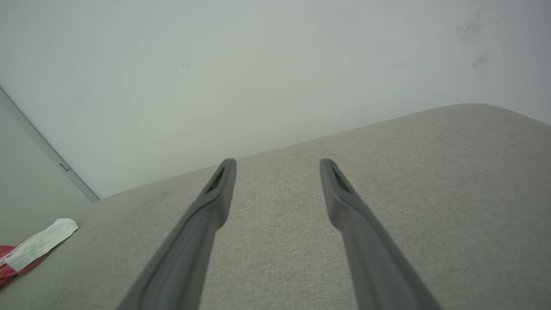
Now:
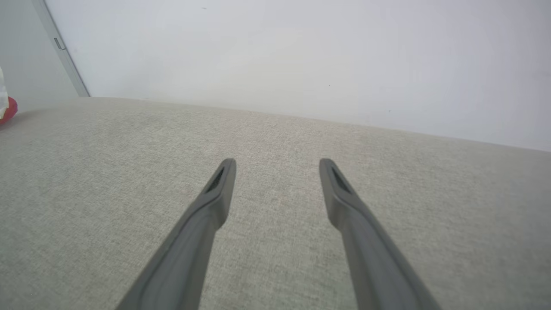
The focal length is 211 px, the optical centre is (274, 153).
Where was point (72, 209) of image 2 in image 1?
[148, 252]
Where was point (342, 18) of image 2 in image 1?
[262, 82]
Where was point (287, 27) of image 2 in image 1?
[230, 99]
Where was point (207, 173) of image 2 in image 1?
hidden
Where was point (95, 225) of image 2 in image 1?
hidden
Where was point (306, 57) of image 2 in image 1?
[250, 112]
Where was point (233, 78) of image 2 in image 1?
[208, 143]
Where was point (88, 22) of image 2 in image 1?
[85, 143]
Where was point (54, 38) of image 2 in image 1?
[59, 163]
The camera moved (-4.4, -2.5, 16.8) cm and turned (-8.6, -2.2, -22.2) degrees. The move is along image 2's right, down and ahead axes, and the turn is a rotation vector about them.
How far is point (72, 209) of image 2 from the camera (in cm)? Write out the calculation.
Match in image 1: (148, 252)
Lens distortion: too large to triangulate
Depth ≈ 16.9 cm
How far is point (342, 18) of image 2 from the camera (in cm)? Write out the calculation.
Match in image 1: (262, 82)
Lens distortion: small
Without the rotation = (262, 82) rotated by (8.6, 2.2, 22.2) degrees = (305, 48)
Disparity in x = 305 - 342 = -37 px
Pixels from centre = 305 - 274 = 31 px
Depth = (focal length × move right - pixels from centre × move ahead) / disparity = (211 × (-4.4) - 31 × 16.8) / (-37) = (-928.4 - 520.8) / (-37) = -1449.2 / (-37) = 39.2 cm
